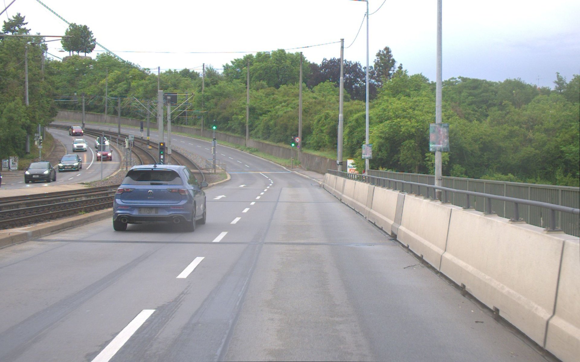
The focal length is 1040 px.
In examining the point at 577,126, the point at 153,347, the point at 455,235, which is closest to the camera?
the point at 153,347

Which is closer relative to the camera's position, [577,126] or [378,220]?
[378,220]

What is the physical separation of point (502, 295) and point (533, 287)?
1215 mm

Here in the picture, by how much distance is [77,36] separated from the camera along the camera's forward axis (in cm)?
2819

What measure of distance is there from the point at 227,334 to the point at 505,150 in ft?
210

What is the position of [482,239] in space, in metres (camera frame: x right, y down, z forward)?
(2.30, 0.73, 12.22)

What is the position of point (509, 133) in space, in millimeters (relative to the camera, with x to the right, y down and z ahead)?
(15282, -3007, 71400)

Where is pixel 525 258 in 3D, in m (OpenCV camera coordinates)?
(2.27, 0.77, 9.90)

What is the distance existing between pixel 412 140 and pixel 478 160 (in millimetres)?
5425

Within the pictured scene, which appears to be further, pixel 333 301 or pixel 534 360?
pixel 333 301

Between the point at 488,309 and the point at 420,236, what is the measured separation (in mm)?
6821

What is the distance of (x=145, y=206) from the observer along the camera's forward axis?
21.2 m

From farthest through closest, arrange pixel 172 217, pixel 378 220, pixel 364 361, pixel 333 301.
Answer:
pixel 378 220
pixel 172 217
pixel 333 301
pixel 364 361

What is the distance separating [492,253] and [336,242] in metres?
8.84

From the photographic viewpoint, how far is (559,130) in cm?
7640

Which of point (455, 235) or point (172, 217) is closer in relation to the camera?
point (455, 235)

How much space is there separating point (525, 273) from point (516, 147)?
62586 millimetres

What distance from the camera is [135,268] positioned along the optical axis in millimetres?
14927

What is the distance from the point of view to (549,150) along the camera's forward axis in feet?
231

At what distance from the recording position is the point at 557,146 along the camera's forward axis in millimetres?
69804

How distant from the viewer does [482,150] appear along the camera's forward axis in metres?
68.5

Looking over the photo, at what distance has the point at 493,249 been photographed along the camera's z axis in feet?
37.6

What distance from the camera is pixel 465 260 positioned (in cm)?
1326
